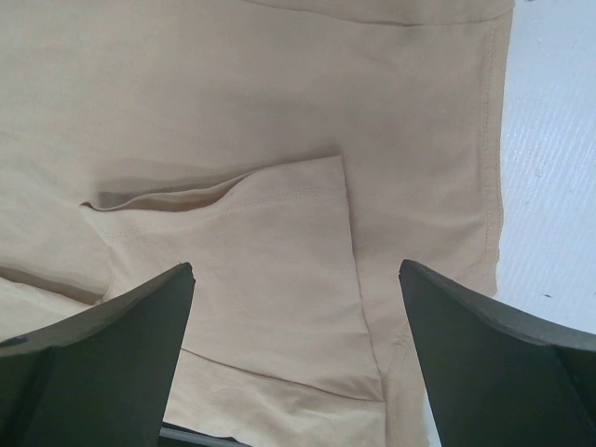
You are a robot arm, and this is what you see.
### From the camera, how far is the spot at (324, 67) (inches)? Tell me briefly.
Looking through the camera, the spot at (324, 67) is about 8.0 inches away.

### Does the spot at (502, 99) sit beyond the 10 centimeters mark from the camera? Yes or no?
yes

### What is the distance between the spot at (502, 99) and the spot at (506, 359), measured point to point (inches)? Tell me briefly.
The straight-line distance between the spot at (502, 99) and the spot at (506, 359) is 6.8 inches.

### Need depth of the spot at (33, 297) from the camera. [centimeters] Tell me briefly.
From the viewpoint of this photo, the spot at (33, 297) is 27.9 centimeters away.

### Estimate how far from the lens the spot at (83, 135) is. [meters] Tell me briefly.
In camera coordinates, the spot at (83, 135) has a depth of 0.236 meters.

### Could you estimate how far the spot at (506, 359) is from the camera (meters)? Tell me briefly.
In camera coordinates, the spot at (506, 359) has a depth of 0.075 meters.

